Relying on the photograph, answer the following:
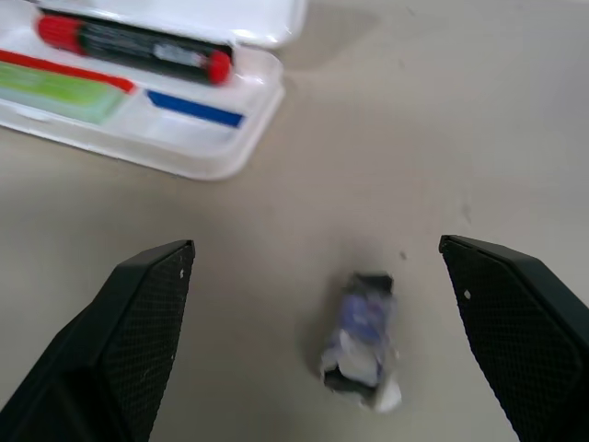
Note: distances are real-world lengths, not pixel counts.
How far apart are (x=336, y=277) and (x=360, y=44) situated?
0.549 ft

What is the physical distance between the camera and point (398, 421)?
0.357ft

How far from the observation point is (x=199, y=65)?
7.60 inches

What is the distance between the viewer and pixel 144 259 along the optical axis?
78 mm

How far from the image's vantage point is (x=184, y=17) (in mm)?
209

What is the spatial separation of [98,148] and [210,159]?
5.6 cm

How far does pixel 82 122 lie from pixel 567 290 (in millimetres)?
197

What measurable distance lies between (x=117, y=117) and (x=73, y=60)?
0.080m

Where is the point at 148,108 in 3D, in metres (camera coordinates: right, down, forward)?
(-0.073, -0.058, 0.187)

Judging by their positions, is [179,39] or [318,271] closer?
[318,271]

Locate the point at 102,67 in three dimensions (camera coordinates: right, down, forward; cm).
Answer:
(-11.0, -9.0, 21.2)

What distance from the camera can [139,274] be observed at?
0.070 meters

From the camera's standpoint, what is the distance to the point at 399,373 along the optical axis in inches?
4.67

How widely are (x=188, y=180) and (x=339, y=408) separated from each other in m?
0.122

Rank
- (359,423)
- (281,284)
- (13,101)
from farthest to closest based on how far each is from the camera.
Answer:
(13,101)
(281,284)
(359,423)

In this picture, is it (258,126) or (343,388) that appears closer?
(343,388)

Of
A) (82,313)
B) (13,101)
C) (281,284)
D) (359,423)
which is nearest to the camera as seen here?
(82,313)

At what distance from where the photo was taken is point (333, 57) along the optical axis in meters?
0.228

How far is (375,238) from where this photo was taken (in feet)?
0.499

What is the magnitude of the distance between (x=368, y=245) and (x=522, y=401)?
87 millimetres

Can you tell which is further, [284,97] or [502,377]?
[284,97]

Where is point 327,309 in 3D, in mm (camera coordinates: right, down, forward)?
(14, 33, 136)

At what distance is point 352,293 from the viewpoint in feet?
0.445
